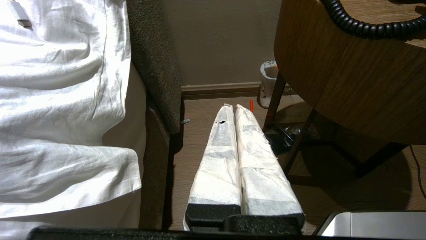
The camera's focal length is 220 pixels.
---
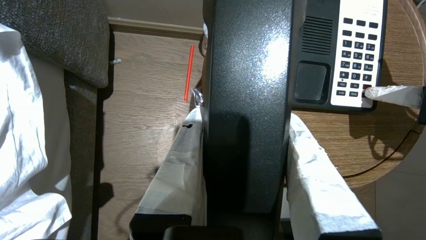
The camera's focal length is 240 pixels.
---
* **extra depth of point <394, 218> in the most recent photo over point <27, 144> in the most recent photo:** 22.8 inches
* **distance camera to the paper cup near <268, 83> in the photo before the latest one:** 30.9 inches
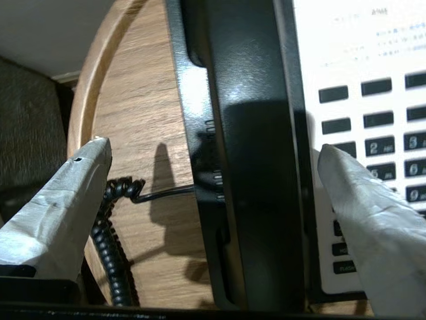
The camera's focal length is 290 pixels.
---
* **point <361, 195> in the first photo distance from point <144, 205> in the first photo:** 27.3 inches
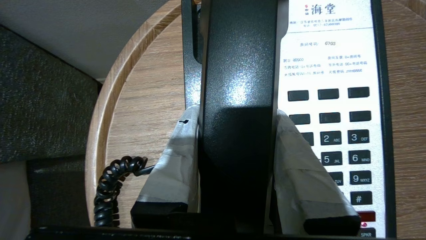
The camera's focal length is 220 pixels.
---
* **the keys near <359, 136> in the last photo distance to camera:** 6.1 inches
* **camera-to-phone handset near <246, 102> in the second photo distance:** 4.0 inches
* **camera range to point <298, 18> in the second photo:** 4.0 inches
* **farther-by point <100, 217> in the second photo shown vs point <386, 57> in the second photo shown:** 17.8 inches
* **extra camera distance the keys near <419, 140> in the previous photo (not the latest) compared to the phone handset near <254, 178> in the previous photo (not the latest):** 1.2 inches
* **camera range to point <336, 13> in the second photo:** 13.2 inches
